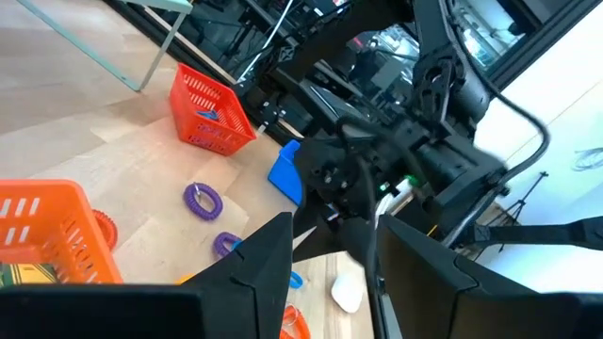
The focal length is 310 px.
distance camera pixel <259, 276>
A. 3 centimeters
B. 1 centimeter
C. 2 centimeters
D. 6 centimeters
D
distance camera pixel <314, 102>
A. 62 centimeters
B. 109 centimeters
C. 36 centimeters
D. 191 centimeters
B
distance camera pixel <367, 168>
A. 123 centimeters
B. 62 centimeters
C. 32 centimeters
C
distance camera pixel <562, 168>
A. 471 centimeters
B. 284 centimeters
B
